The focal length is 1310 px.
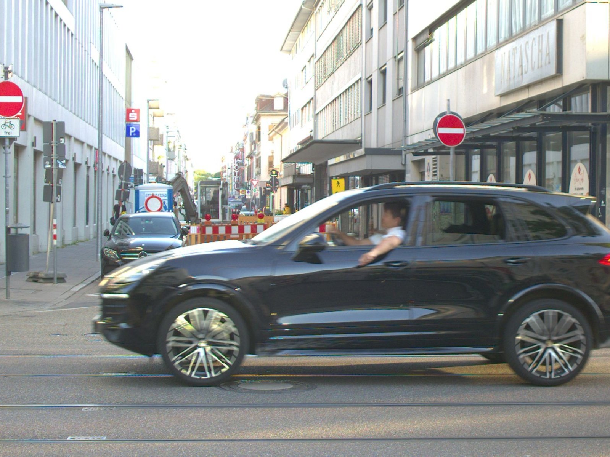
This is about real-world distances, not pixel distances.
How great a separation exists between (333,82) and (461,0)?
4107cm

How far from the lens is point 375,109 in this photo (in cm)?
5401

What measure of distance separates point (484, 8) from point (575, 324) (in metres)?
23.3

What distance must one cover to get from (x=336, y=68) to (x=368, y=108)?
15.7 m

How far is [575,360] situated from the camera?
432 inches

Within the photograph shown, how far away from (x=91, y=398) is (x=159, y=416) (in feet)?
2.97

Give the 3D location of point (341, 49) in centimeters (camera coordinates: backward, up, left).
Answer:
(-7014, 956, -197)

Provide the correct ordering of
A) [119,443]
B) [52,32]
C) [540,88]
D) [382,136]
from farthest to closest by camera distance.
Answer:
1. [382,136]
2. [52,32]
3. [540,88]
4. [119,443]

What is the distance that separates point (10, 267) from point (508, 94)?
1163cm

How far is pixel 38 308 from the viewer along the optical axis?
63.7 ft

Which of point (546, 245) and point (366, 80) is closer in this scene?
point (546, 245)

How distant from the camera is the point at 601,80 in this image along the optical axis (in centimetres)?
2260

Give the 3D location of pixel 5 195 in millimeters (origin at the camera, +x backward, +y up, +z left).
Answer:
(-32241, 799, 7380)

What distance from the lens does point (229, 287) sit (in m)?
10.7

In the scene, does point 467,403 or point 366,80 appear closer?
point 467,403

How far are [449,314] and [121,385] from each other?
2776 millimetres

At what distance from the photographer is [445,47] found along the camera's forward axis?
38.7 m

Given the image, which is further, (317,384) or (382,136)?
(382,136)

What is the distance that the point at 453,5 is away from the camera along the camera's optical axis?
36.0 m

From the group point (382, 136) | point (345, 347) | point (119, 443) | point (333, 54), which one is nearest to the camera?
point (119, 443)

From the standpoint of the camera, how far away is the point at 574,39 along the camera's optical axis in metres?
23.8

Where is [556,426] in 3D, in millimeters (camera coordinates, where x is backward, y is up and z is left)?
(-9180, -1385, -1771)

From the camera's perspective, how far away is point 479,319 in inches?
432
